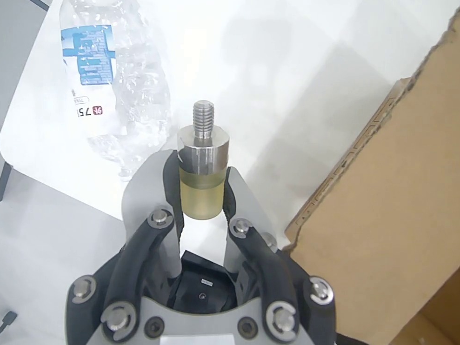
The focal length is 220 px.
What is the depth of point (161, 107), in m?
0.223
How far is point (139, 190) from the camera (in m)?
0.092
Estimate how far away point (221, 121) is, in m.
0.253
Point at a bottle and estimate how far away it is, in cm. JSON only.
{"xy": [112, 63], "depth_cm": 18.4}
